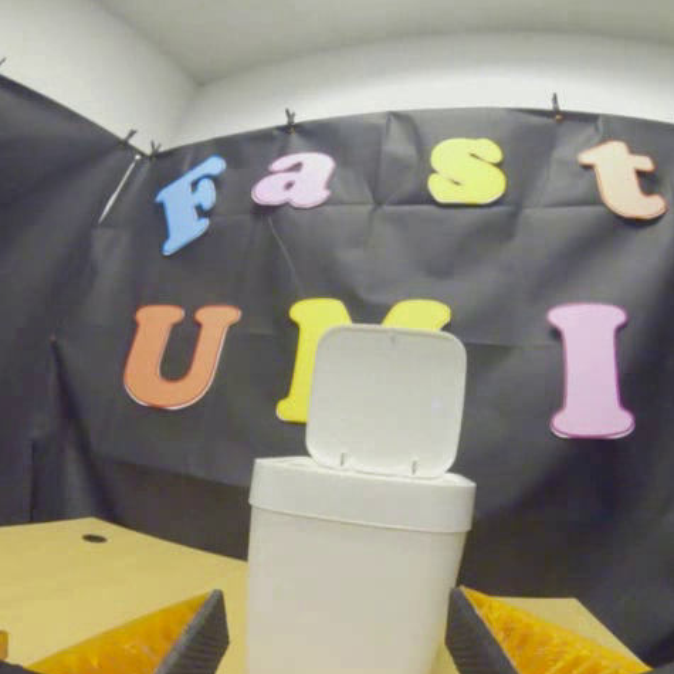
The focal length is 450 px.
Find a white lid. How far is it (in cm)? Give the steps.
Location: (300, 488)
Edges: (251, 481), (471, 506)
Apparent size = √((471 - 251)² + (506 - 481)²) = 221 px
Real size ≈ 19.3 cm
Distance = focal length · real size / apparent size = 450 · 19.3 / 221 = 39.3 cm
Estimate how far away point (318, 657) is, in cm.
36.3
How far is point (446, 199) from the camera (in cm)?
98.7
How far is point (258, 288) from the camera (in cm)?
105.8
